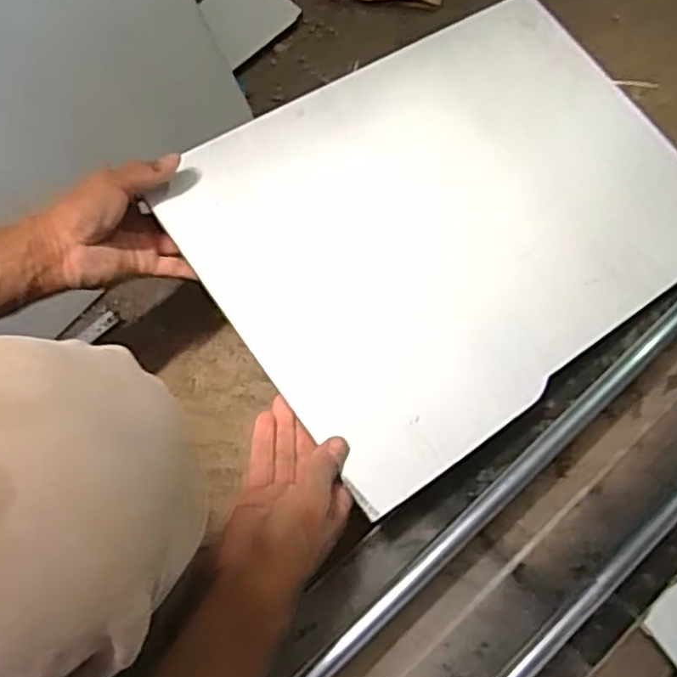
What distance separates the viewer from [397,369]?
587 mm

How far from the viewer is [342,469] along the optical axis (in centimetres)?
53.3

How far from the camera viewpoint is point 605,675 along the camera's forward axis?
1.929ft

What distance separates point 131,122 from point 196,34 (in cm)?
11.5

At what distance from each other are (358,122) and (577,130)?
233 millimetres

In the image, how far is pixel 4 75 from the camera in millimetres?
605

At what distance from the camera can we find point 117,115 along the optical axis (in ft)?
2.221

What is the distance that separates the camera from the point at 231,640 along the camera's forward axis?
409 mm

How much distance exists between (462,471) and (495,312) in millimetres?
148

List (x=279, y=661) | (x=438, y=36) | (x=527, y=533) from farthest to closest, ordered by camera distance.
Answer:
(x=438, y=36)
(x=527, y=533)
(x=279, y=661)

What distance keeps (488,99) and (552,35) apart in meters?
0.127

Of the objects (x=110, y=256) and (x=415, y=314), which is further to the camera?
(x=415, y=314)

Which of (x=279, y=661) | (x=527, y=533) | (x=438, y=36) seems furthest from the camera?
(x=438, y=36)

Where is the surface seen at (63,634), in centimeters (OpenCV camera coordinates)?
(-8.3, 9.0, 19.7)

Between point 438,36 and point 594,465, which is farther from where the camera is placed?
point 438,36

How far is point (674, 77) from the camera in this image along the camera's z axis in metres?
0.875

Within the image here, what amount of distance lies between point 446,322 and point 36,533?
1.547 feet

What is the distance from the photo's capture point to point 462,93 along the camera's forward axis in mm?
706

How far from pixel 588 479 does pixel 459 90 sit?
40.1cm

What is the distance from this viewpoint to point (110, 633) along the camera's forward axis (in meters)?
0.207

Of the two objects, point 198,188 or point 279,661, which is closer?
point 279,661

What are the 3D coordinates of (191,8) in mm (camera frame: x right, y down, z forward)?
(-152, -339, 701)

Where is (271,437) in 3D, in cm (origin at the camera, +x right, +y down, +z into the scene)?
(-5.5, 8.0, 54.5)
